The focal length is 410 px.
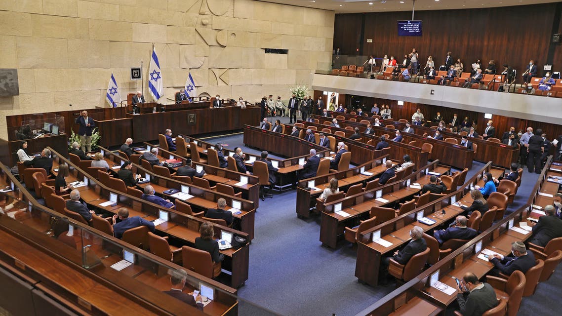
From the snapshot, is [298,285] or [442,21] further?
[442,21]

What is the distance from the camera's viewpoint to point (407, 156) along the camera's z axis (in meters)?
11.0

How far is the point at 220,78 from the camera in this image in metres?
20.2

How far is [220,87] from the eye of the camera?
20406mm

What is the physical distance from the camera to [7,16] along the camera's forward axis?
43.2 ft

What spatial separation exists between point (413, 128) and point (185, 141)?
907 centimetres

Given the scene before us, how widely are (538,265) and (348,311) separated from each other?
8.71ft

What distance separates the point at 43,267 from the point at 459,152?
13.1 meters

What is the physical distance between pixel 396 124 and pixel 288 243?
1121cm

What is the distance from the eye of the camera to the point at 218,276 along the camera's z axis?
6.36 m

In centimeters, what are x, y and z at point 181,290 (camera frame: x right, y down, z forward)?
(-73, 97, 299)

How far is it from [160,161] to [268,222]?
3893 millimetres

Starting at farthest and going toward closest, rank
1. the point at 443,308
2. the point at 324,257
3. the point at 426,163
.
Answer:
the point at 426,163 → the point at 324,257 → the point at 443,308

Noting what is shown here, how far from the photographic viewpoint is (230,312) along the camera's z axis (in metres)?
3.19

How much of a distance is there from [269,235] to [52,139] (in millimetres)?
7476

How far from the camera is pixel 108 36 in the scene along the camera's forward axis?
1587cm

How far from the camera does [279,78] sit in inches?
905

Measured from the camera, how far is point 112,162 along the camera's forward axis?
10.5m

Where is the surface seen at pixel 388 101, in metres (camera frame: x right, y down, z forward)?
(5.84, -3.04, 22.17)

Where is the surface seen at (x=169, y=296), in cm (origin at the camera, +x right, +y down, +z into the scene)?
(-74, 91, 271)

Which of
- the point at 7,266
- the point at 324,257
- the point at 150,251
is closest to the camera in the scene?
the point at 7,266

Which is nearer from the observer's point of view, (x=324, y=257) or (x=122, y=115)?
(x=324, y=257)

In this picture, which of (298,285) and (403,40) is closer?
(298,285)
